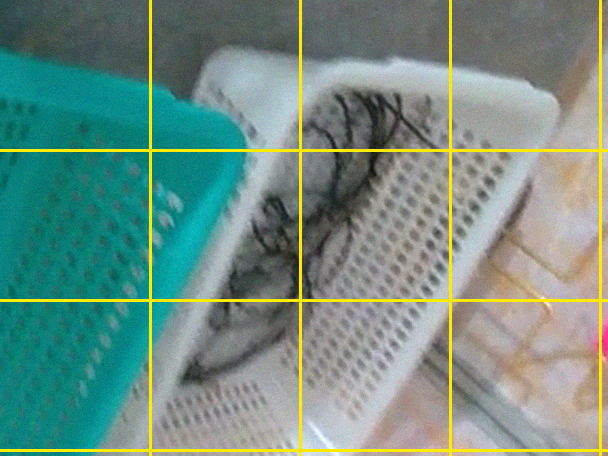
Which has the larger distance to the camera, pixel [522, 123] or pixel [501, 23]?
Comparing pixel [522, 123] with pixel [501, 23], the object at greater depth is pixel [501, 23].

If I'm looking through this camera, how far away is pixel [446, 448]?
Relative to the camera, pixel [446, 448] sits at a depth of 879 millimeters.

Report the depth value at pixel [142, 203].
From the viewpoint of this photo, pixel [142, 203] is 398 millimeters away.

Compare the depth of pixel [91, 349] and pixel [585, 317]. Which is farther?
From the camera's viewpoint, the farther of pixel [91, 349] and pixel [585, 317] is pixel [585, 317].

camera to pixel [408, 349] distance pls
The estimated depth of pixel [408, 349] from the camera is 640 millimeters.

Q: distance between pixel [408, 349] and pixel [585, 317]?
The 3D distance between pixel [408, 349] and pixel [585, 317] comes to 310 millimeters.

